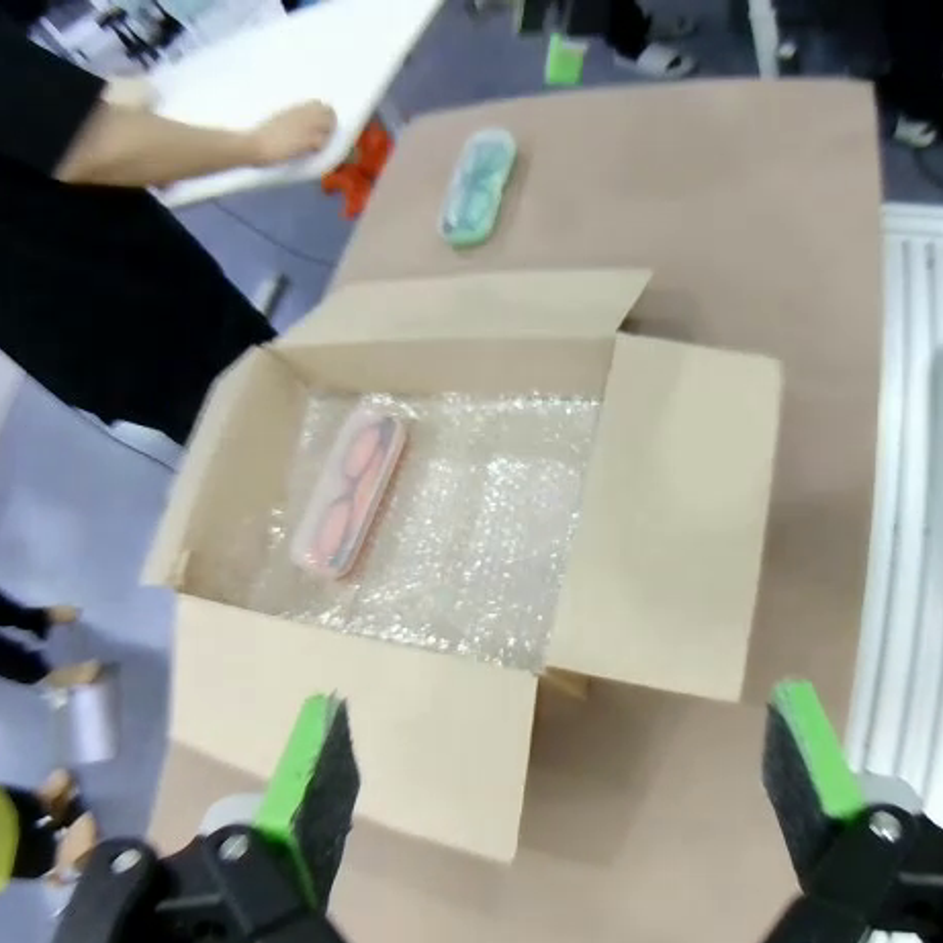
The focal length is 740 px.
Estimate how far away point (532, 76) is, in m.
2.258
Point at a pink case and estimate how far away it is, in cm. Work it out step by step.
Position in the image: (350, 489)
Edge pixels: (315, 573), (384, 411)
Apparent size = √((384 − 315)² + (573 − 411)²) = 176 px
Real size ≈ 16.0 cm
Depth = focal length × real size / apparent size = 740 × 16.0 / 176 = 67.3 cm
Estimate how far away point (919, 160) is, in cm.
165.2
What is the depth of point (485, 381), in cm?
64.1
